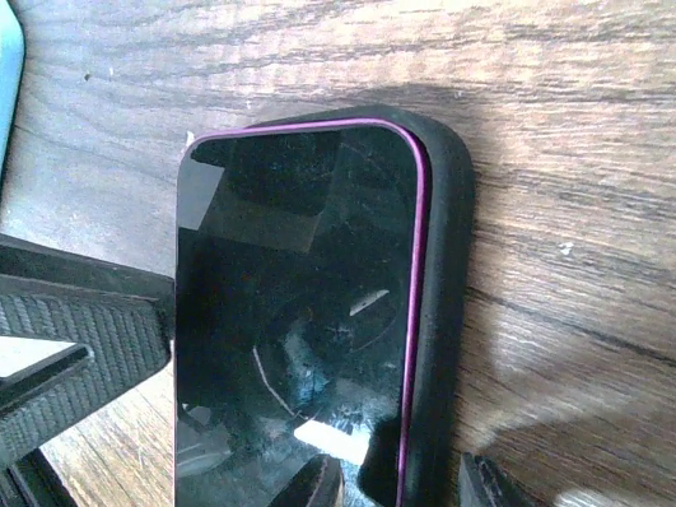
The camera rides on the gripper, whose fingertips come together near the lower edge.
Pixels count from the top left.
what depth is the phone @ (293, 282) at
Along the camera's viewing axis, the phone @ (293, 282) is 106 mm out.
If I wanted my jaws lined up with the phone @ (293, 282), how far would I slide sideways?
The left/right displacement of the phone @ (293, 282) relative to the tool tip is 23 mm left.
How far vertically does the phone @ (293, 282) sit from the gripper's forward line, in the gripper's own frame?
The gripper's vertical error to the phone @ (293, 282), expressed in its own frame, is 31 mm up.
